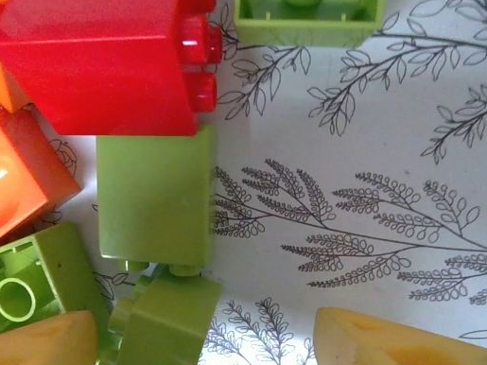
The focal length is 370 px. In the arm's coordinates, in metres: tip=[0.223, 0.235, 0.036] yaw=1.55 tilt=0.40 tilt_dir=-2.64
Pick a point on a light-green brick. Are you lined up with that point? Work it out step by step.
Light-green brick: at (161, 353)
Where the gripper would land: (206, 326)
Offset right in the image ≈ -0.010 m
Offset up in the image ≈ -0.005 m
Image right, in the arm's axes = (cos(yaw), sin(yaw)) = (cos(1.55), sin(1.55)) = (0.021, 1.000)
Image up, in the arm's axes = (-sin(yaw), cos(yaw)) = (-1.000, 0.021)
Move = offset right * image right + offset up * image up = -0.010 * (0.021, 1.000) + (-0.005) * (-1.000, 0.021) = (0.005, -0.010) m
New position = tip + move = (0.223, 0.235) + (0.005, -0.010) = (0.228, 0.225) m
Distance to move = sqrt(0.005^2 + (-0.010)^2) = 0.011 m
Lined up (within 0.02 m)? 0.011 < 0.02, so yes
